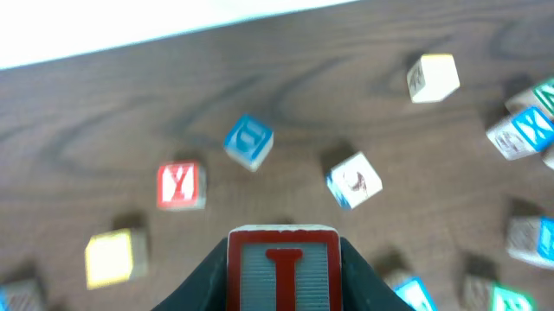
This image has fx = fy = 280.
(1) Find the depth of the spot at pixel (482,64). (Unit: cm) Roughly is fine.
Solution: 28cm
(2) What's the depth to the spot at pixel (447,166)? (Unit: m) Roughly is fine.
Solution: 0.26m
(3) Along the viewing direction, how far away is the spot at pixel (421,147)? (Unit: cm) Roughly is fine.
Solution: 26cm
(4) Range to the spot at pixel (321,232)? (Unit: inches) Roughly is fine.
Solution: 3in
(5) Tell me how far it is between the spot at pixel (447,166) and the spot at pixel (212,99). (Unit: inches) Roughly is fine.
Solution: 9in
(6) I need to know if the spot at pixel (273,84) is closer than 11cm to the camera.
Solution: nope
